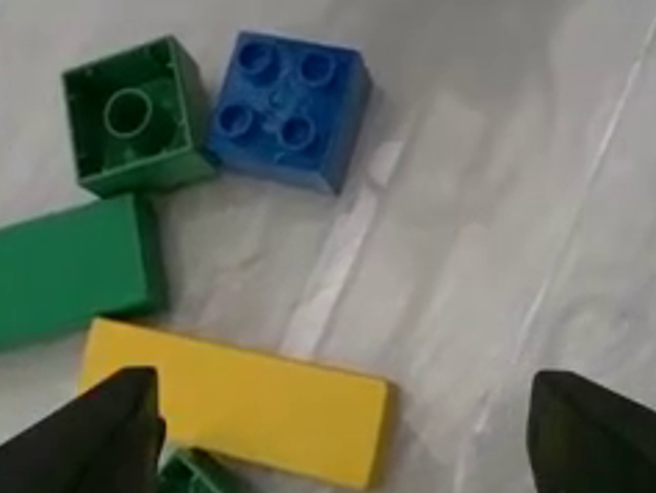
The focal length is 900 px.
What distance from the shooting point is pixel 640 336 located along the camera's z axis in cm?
21.2

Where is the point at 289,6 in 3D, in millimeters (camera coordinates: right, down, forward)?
(-11, -66, 247)

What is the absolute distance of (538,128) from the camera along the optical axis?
227 mm

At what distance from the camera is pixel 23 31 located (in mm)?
264

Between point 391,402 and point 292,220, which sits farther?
point 292,220

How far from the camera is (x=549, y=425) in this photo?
101mm

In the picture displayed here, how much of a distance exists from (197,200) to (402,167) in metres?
0.055

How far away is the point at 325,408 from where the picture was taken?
0.675 ft

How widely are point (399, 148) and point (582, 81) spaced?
47 millimetres

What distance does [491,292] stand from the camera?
0.221 meters

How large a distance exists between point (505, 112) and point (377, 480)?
96 millimetres

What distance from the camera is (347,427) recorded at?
204 mm

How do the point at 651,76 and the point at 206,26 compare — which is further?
the point at 206,26

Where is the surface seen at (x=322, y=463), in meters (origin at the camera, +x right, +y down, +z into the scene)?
(-0.002, 0.049, 0.204)

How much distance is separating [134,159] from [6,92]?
59 mm

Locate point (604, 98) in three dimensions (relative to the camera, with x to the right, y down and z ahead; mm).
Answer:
(66, -36, 225)

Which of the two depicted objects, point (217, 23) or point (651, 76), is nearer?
point (651, 76)

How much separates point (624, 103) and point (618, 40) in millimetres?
17

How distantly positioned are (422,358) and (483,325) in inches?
0.65

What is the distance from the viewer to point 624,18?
0.229 m

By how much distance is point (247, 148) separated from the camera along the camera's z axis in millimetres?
218
